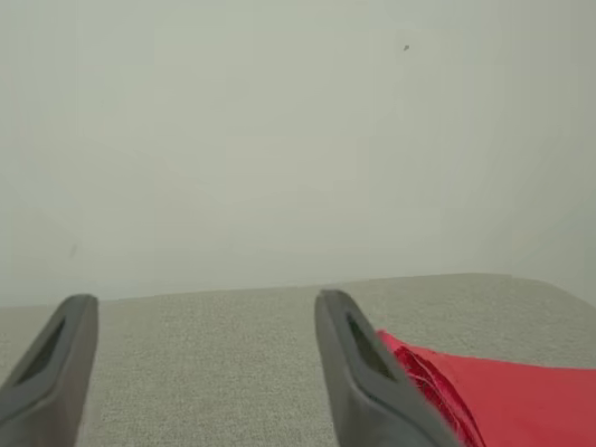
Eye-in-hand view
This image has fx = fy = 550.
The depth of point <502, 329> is 44 cm.
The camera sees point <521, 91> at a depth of 65 cm.
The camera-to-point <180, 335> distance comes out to 40 cm.
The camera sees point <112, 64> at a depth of 57 cm.
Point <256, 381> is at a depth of 34 cm.
